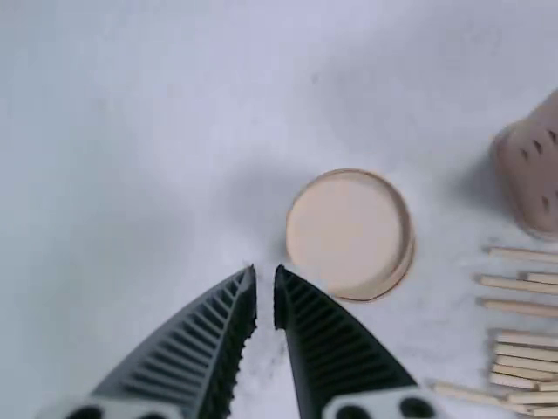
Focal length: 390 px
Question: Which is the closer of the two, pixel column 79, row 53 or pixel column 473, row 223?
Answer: Should be pixel column 473, row 223.

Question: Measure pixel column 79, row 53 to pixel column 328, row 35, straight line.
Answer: Close to 0.203 m.

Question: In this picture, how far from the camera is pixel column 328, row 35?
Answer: Somewhere near 0.271 m.

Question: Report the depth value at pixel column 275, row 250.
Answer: About 0.258 m.

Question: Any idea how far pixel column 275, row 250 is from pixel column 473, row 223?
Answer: Straight line: 0.121 m.

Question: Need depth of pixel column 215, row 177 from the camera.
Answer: It's 0.276 m away.

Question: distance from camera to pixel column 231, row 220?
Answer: It's 0.269 m away.

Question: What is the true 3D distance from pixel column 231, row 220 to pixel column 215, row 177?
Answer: 0.033 m or so.

